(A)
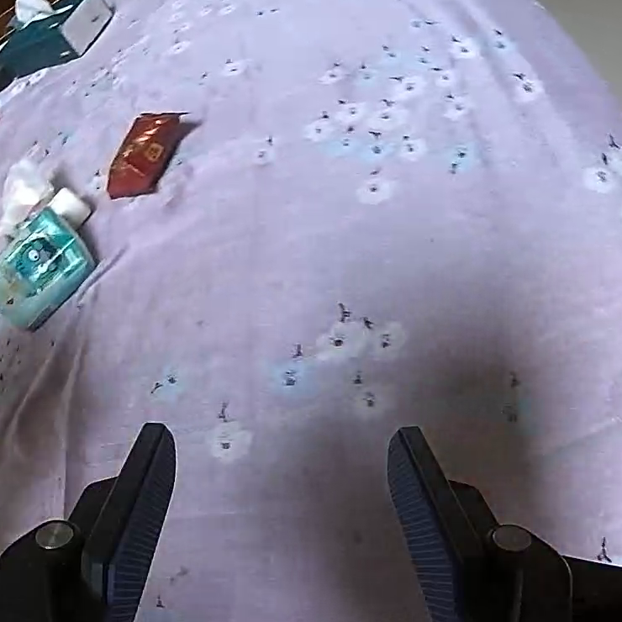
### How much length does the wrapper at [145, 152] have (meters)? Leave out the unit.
0.073

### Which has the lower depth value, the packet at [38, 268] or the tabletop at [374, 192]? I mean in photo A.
tabletop

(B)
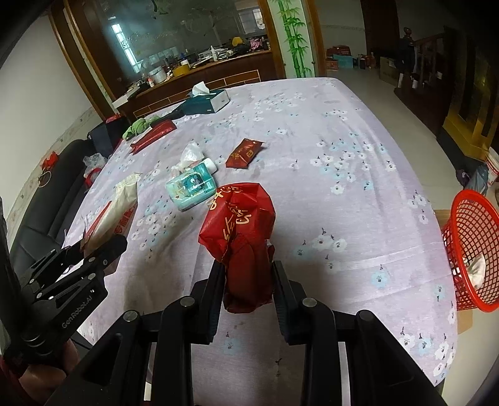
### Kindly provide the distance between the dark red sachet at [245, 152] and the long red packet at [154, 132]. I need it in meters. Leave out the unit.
0.414

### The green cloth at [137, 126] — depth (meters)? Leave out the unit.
0.616

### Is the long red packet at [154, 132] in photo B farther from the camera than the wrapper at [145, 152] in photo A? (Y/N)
Y

